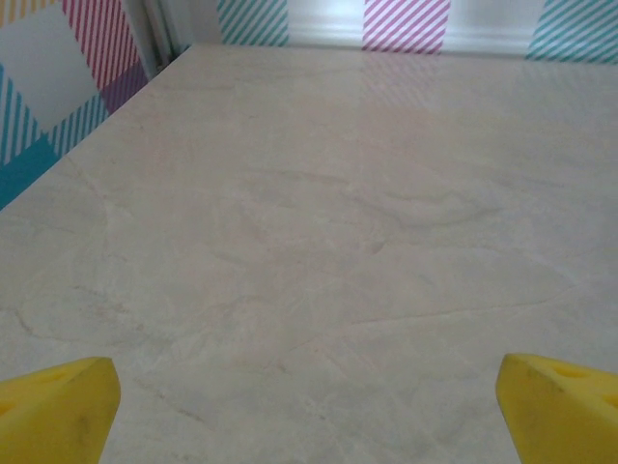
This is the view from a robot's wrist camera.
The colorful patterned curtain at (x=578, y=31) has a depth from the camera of 37.3 centimeters.
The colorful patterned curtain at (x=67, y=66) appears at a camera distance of 36.3 centimeters.
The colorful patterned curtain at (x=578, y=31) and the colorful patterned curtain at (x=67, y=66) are 50.4 centimeters apart.
